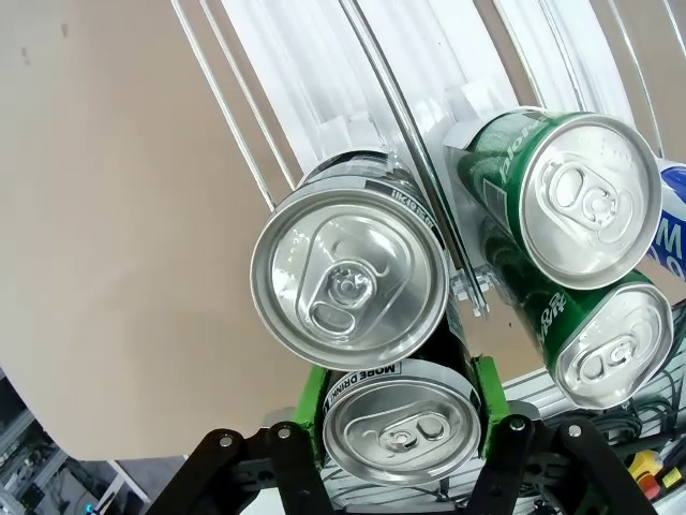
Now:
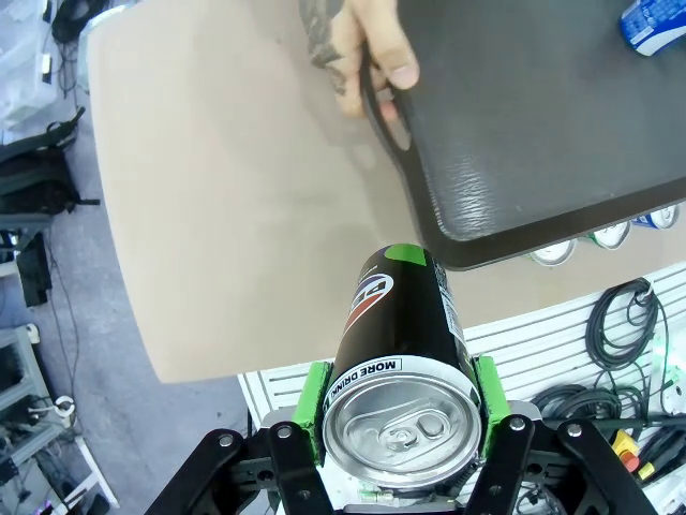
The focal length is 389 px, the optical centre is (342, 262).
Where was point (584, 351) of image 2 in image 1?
hidden
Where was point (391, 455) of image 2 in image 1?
moved
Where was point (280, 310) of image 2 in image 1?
[126, 403]
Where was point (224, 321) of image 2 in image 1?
[85, 411]
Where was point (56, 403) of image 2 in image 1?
hidden
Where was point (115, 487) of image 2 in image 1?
[142, 484]
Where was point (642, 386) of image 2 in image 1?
[671, 393]
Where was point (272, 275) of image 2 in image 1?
[101, 365]
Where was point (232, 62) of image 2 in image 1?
out of view
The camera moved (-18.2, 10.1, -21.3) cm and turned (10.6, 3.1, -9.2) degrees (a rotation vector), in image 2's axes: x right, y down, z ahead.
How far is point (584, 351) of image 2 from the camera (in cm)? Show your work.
Match in image 1: hidden, so can't triangulate
Estimated depth ≈ 62.3 cm
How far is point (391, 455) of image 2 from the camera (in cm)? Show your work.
Match in image 1: it moved, so can't triangulate
Estimated depth ≈ 11.2 cm
